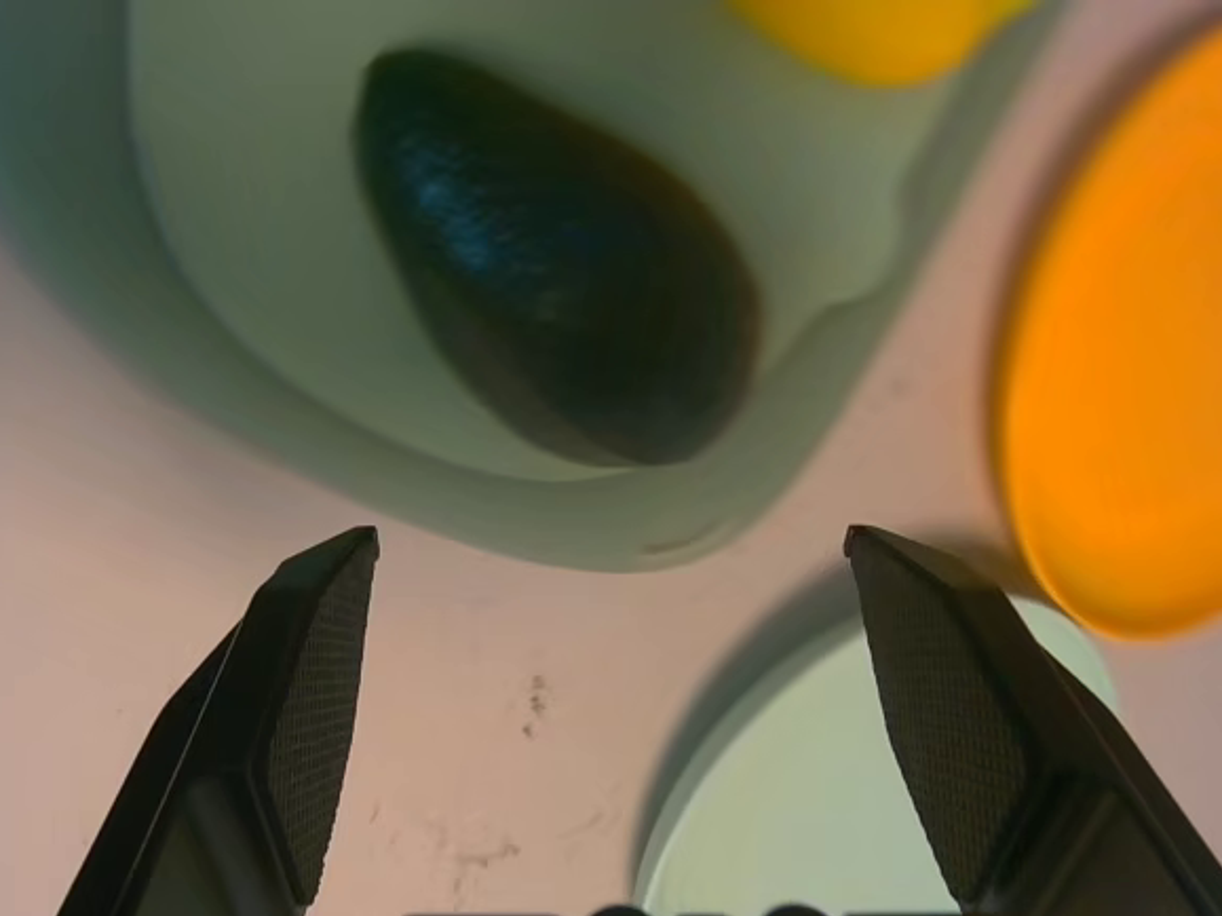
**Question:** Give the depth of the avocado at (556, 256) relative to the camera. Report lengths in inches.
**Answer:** about 7.2 inches

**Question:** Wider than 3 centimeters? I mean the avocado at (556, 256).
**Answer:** yes

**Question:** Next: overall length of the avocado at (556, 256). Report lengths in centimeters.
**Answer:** about 11.6 centimeters

